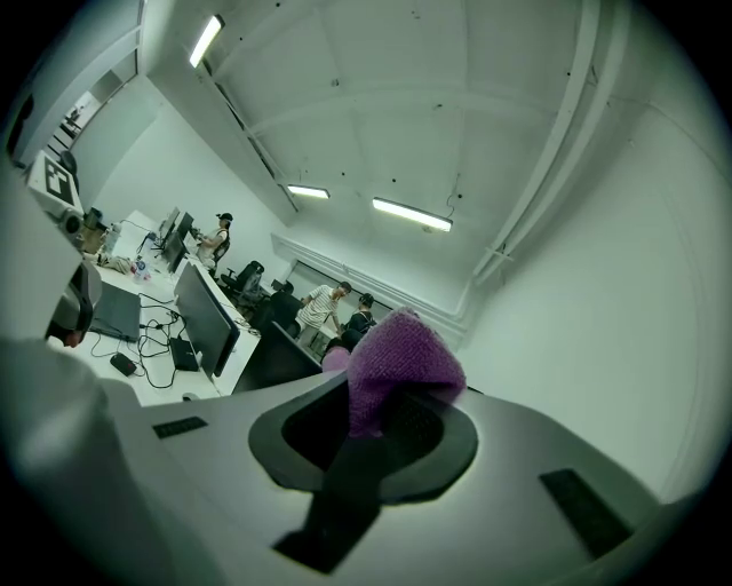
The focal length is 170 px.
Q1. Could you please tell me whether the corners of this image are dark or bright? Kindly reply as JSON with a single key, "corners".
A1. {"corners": "dark"}

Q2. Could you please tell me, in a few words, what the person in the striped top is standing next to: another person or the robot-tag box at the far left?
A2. Another person

Q3. Could you estimate how far the purple wad near (x=396, y=367) is from the camera?
A3. 0.08 m.

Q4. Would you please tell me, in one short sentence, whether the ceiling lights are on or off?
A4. The ceiling lights are on.

Q5. How far from pixel (x=222, y=367) is pixel (x=471, y=184)?
A5. 2.96 m.

Q6. Which is the more distant of pixel (x=471, y=184) and pixel (x=275, y=193)?
A6. Pixel (x=275, y=193).

Q7. Work out which of pixel (x=235, y=263) and pixel (x=372, y=156) is closer to the camera.
A7. Pixel (x=372, y=156).

